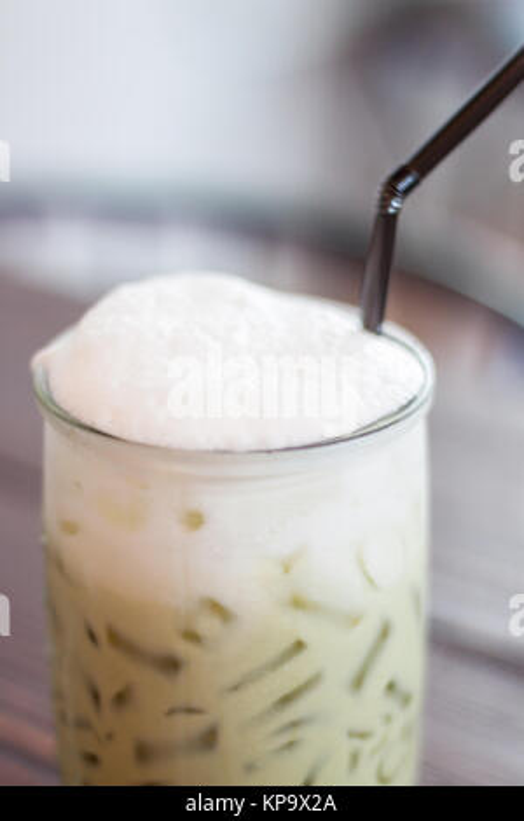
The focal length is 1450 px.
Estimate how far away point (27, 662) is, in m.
0.356
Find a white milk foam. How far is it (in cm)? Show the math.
Location: (226, 367)
Endpoints: (37, 357), (421, 374)
Size in pixels = √((421 - 37)² + (374 - 357)²) = 384 px
Actual size ≈ 7.4 cm
Depth = focal length × actual size / size in pixels = 1450 × 7.4 / 384 = 27.9 cm
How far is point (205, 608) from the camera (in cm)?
27.9
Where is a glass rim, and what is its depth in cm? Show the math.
Location: (266, 453)
Endpoints: (42, 411), (430, 400)
Size in pixels = √((430 - 42)² + (411 - 400)²) = 388 px
Actual size ≈ 7.5 cm
Depth = focal length × actual size / size in pixels = 1450 × 7.5 / 388 = 28.0 cm
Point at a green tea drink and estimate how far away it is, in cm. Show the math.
Location: (234, 584)
Endpoints: (144, 287), (294, 783)
Size in pixels = √((294 - 144)² + (783 - 287)²) = 518 px
Actual size ≈ 10.2 cm
Depth = focal length × actual size / size in pixels = 1450 × 10.2 / 518 = 28.6 cm
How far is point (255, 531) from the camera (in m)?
0.273
